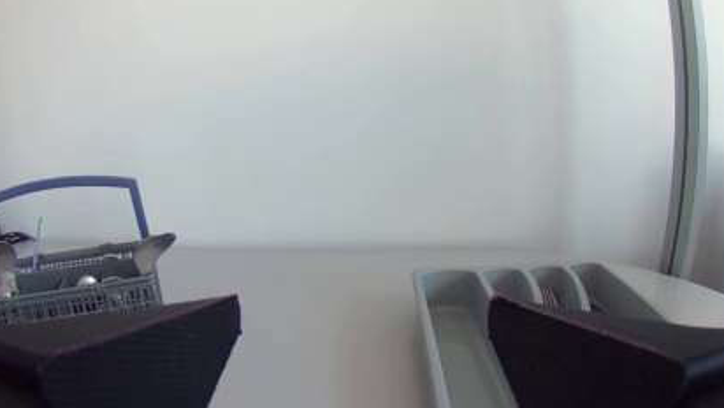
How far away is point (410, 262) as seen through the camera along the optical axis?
717mm

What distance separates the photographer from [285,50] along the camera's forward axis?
29.51 inches

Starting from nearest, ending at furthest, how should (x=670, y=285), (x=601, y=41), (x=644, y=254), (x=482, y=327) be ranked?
(x=482, y=327) → (x=670, y=285) → (x=601, y=41) → (x=644, y=254)

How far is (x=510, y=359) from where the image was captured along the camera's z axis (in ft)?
0.29

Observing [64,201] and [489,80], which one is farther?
[64,201]

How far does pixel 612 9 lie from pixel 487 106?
0.40 m

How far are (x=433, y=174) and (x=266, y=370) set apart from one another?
1.709 feet

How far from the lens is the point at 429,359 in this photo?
33.3cm

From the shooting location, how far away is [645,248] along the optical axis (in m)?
0.80

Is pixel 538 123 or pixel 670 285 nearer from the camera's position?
pixel 670 285

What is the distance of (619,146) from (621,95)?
116 mm

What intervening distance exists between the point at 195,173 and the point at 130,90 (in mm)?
255

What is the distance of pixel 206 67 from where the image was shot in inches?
29.88

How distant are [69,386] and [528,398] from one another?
0.09 metres

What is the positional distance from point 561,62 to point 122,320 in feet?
2.86

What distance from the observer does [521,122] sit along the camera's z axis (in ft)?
2.50

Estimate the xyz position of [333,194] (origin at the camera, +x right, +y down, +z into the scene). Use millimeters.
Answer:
(-58, -19, 804)

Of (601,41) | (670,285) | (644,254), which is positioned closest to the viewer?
(670,285)

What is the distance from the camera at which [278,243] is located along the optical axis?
2.717 feet

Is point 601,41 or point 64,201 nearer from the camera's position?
point 601,41

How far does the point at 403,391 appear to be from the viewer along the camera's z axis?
0.36 metres

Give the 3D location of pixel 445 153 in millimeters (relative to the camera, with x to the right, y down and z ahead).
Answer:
(166, -100, 781)

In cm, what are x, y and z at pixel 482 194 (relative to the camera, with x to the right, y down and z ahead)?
(24.6, -2.0, 79.4)
